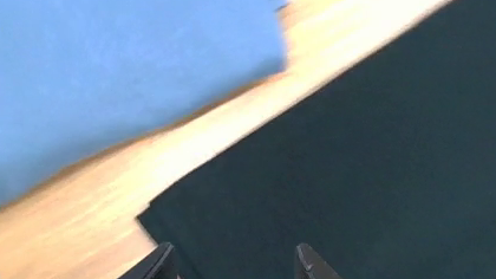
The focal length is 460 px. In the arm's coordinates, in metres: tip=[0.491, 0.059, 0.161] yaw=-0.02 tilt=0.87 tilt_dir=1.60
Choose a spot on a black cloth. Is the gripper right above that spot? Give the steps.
Black cloth: pixel (452, 173)
Where the gripper would land: (256, 217)
Error right in the picture ≈ 0.124 m
Error up in the picture ≈ 0.027 m
Picture right, in the arm's axes = (cos(yaw), sin(yaw)) = (cos(-0.02), sin(-0.02)) = (1.000, -0.020)
Picture up, in the arm's axes = (-sin(yaw), cos(yaw)) = (0.020, 1.000)
Move = error right × picture right + error up × picture up = 0.124 × (1.000, -0.020) + 0.027 × (0.020, 1.000) = (0.125, 0.025) m
New position = tip + move = (0.491, 0.059) + (0.125, 0.025) = (0.616, 0.084) m
Distance to move = √(0.125² + 0.025²) = 0.127 m
Lined up (within 0.02 m)? 0.127 ≥ 0.02, so no
